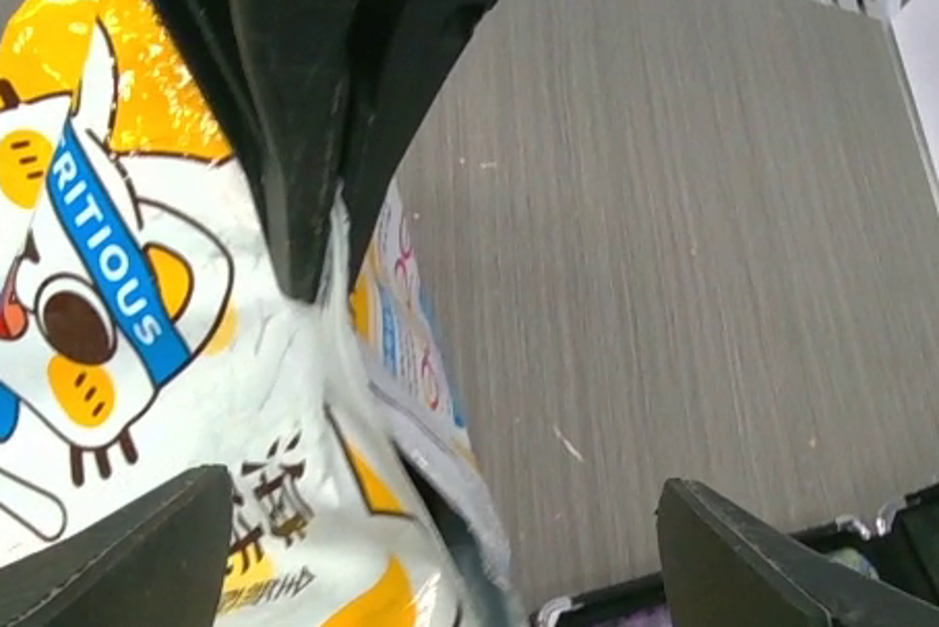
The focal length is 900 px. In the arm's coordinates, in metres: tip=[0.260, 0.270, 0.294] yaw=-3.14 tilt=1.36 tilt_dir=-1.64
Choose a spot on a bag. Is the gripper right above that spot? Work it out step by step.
Bag: at (129, 365)
Going straight down, the gripper lands at: (376, 555)
Gap right in the image ≈ -0.056 m
Gap up in the image ≈ 0.061 m
Image right, in the arm's axes = (cos(yaw), sin(yaw)) = (cos(-3.14), sin(-3.14)) = (-1.000, -0.002)
Image up, in the arm's axes = (-sin(yaw), cos(yaw)) = (0.002, -1.000)
Move = gap right * image right + gap up * image up = -0.056 * (-1.000, -0.002) + 0.061 * (0.002, -1.000) = (0.056, -0.061) m
Goal = tip + move = (0.260, 0.270) + (0.056, -0.061) = (0.316, 0.209) m
Distance to move = sqrt(0.056^2 + (-0.061)^2) = 0.083 m
Lined up (within 0.02 m)? 0.083 >= 0.02, so no
